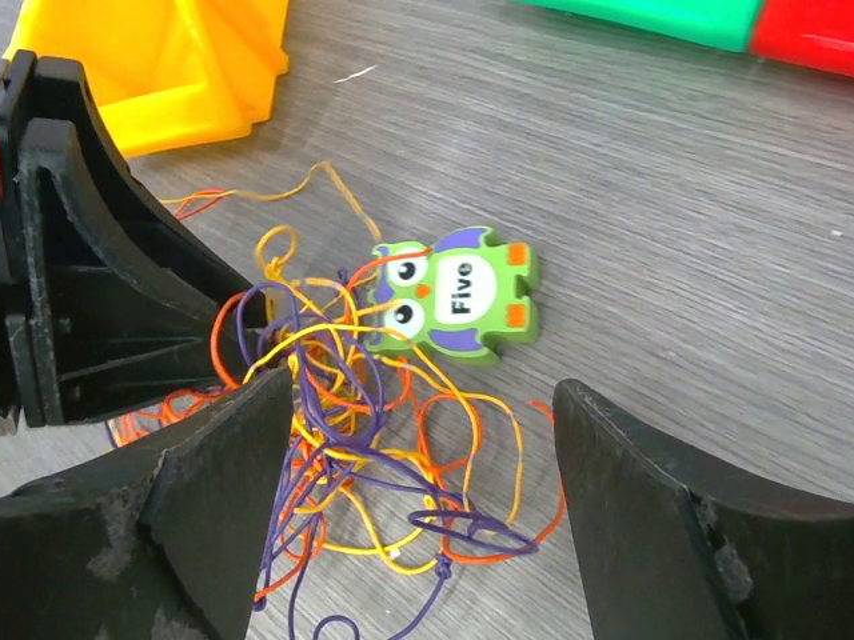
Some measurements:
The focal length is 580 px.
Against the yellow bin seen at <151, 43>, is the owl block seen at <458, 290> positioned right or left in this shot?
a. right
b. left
a
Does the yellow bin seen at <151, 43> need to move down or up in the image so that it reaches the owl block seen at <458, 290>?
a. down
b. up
a
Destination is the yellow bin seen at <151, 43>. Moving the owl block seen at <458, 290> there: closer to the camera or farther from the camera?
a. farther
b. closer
a
